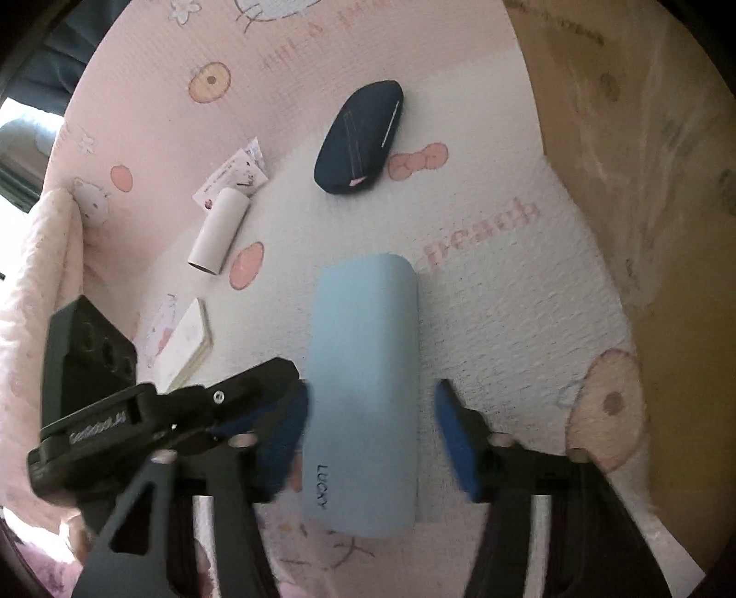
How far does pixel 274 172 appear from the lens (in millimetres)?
306

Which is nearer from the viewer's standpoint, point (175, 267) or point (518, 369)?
point (518, 369)

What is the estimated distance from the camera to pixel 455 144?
0.630ft

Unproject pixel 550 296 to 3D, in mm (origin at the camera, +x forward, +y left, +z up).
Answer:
(129, -96, 8)

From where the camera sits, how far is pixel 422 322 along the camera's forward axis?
0.16 metres

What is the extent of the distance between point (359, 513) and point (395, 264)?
0.418ft

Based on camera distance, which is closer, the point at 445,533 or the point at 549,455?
the point at 549,455

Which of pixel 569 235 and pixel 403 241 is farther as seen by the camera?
pixel 403 241

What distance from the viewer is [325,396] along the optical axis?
5.42 inches

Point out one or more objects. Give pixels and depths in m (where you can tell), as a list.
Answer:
- paper tube (221,232): 0.278 m
- cardboard box (644,184)
- white booklet (184,341): 0.272 m
- dark blue denim case (359,138): 0.202 m

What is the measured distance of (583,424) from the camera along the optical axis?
10.0 centimetres

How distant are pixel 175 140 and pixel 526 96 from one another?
45.4 cm

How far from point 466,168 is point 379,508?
218mm

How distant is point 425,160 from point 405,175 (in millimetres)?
21

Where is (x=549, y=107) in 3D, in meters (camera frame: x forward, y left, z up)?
(0.097, -0.094, 0.106)

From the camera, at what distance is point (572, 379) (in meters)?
0.11

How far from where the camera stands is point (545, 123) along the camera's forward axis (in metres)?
0.12

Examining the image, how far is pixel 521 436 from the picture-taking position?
4.52 inches
